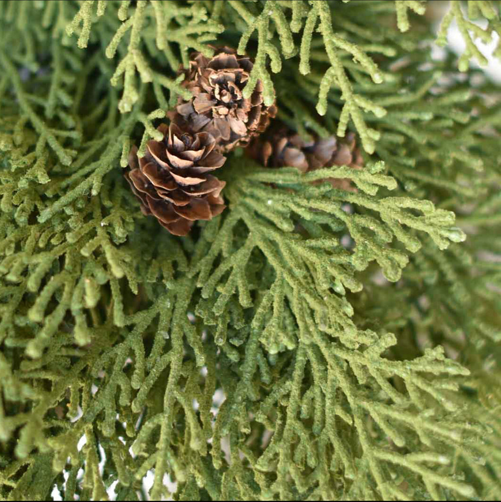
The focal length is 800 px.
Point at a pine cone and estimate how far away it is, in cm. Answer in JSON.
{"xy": [308, 153], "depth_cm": 21.5}
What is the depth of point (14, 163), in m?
0.193
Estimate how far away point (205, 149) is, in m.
0.195
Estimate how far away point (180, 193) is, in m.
0.196
